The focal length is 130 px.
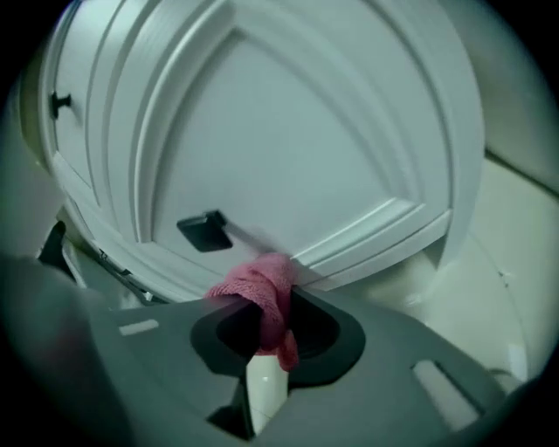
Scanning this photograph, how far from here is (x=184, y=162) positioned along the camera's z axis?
0.239ft

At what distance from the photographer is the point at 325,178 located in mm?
76

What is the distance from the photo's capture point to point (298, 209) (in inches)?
3.50

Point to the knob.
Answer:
(203,233)

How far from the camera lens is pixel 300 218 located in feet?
0.304

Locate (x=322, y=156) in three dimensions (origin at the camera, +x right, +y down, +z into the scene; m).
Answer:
(0.024, -0.037, 0.069)

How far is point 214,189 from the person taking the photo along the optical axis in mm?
83

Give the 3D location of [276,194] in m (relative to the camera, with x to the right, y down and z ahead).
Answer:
(-0.003, -0.018, 0.084)

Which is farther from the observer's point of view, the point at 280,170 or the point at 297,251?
the point at 297,251

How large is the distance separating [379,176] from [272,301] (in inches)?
4.35

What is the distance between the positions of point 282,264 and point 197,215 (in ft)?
0.260

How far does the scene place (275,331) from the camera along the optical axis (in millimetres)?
81

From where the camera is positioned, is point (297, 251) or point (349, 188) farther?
point (297, 251)

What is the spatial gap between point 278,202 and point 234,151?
4.2 cm

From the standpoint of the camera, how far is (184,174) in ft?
0.253

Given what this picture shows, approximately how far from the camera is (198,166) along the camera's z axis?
2.93 inches

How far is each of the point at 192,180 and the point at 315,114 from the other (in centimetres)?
8.7

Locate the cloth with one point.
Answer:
[263,292]

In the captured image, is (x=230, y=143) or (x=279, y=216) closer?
(x=230, y=143)
